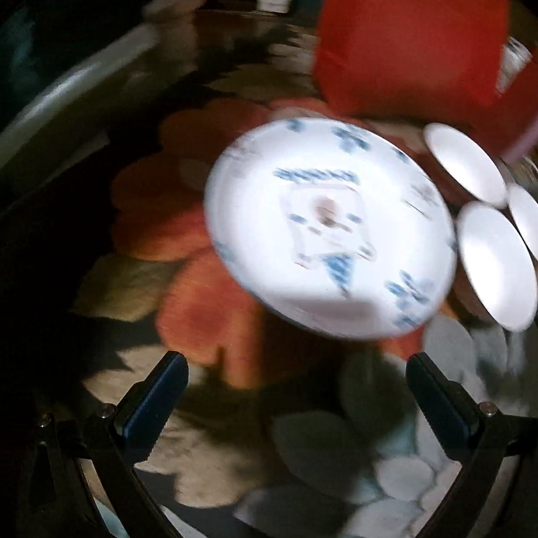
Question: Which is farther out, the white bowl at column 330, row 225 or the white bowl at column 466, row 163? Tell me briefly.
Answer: The farther one is the white bowl at column 466, row 163.

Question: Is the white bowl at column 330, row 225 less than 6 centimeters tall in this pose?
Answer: yes

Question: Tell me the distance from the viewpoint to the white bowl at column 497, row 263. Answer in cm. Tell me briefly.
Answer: Close to 20.2 centimeters.

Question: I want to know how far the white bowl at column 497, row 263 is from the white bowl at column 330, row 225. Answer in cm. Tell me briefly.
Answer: The distance is about 17.0 centimeters.

